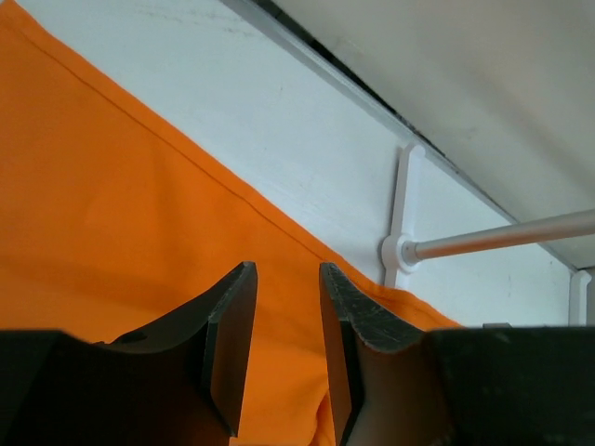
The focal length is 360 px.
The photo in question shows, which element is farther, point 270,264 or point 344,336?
point 270,264

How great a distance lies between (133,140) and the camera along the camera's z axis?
0.365m

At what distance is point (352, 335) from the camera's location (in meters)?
0.076

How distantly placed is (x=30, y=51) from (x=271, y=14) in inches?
12.07

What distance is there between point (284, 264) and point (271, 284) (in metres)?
0.029

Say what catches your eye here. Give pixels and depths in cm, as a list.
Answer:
- cloth (139, 223): 35.1 cm

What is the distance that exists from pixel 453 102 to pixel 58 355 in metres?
0.637

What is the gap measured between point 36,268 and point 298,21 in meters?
0.461

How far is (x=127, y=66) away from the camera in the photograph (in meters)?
0.381

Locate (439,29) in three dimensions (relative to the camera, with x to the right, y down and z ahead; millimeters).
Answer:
(185, -265, 479)

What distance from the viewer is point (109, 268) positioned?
329mm

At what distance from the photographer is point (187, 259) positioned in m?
0.366

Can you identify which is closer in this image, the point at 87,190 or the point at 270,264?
the point at 87,190

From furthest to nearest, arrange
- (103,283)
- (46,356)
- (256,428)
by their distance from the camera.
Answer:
1. (256,428)
2. (103,283)
3. (46,356)

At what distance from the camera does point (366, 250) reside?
0.502m

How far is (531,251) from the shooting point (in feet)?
2.446

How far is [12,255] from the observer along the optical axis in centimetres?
29.4

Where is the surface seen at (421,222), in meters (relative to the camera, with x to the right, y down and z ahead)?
(0.194, -0.009, 0.578)
